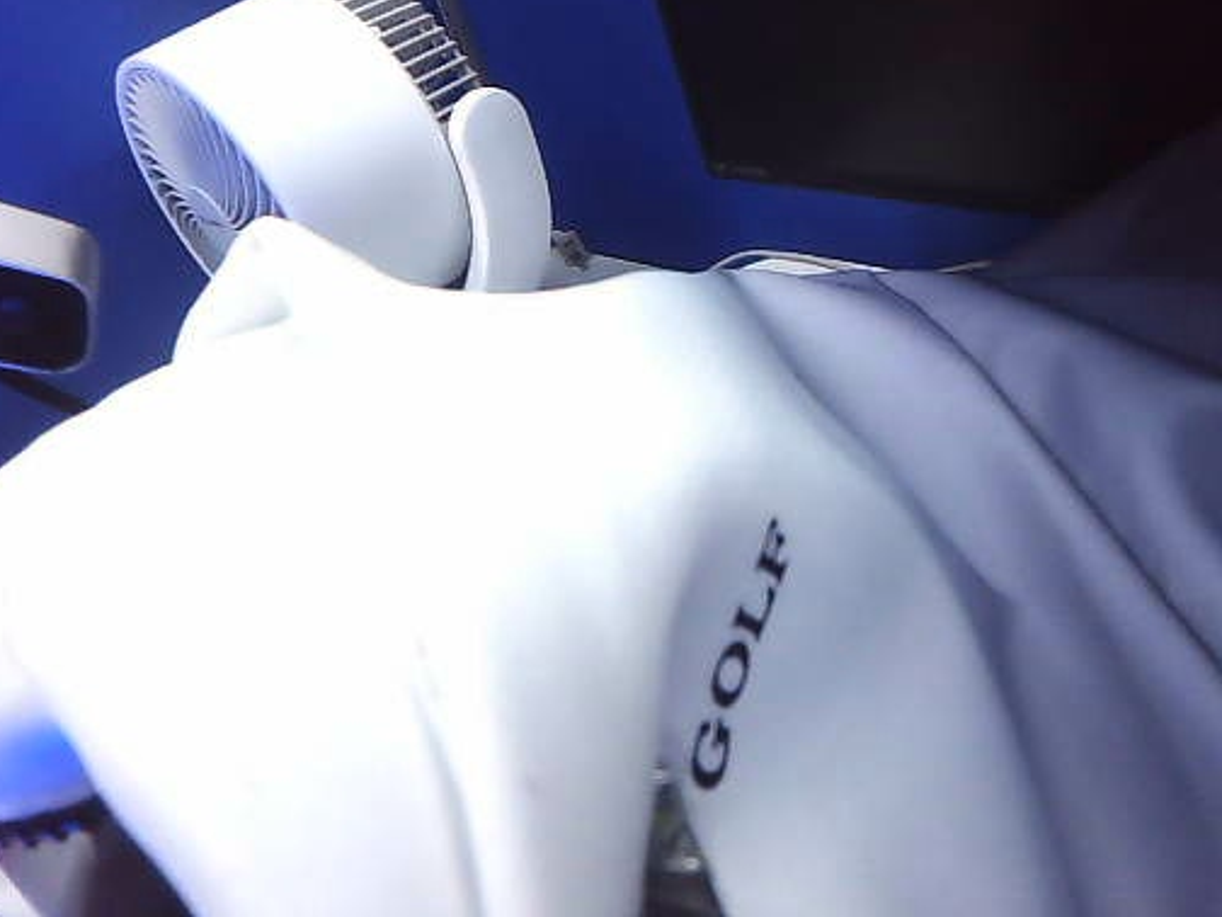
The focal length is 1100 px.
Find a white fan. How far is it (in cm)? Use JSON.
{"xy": [323, 105], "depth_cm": 60.9}
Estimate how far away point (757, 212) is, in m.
0.79
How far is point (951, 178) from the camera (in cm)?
45.9
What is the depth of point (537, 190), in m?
0.68
